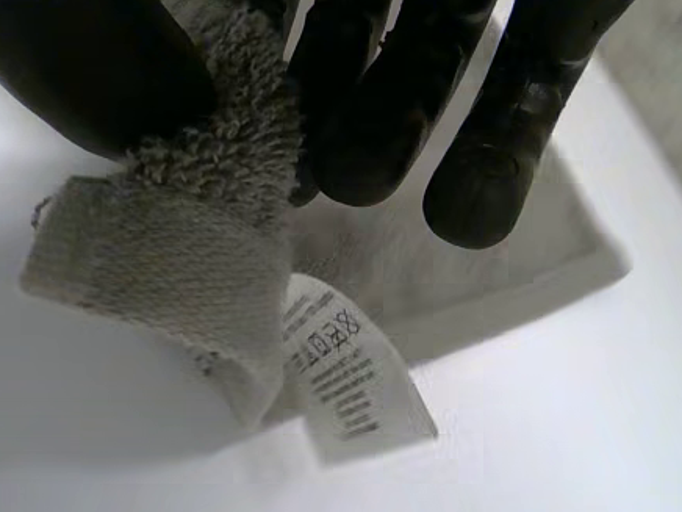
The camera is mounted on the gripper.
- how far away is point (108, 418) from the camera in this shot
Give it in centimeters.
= 15.4
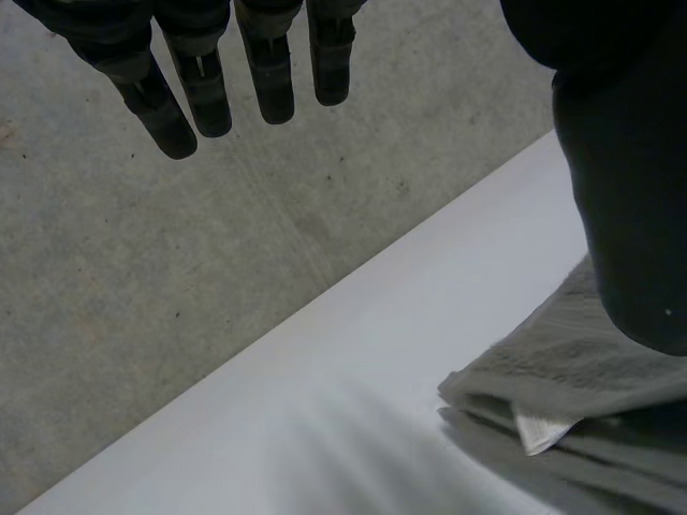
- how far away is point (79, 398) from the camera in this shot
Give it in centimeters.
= 56.1
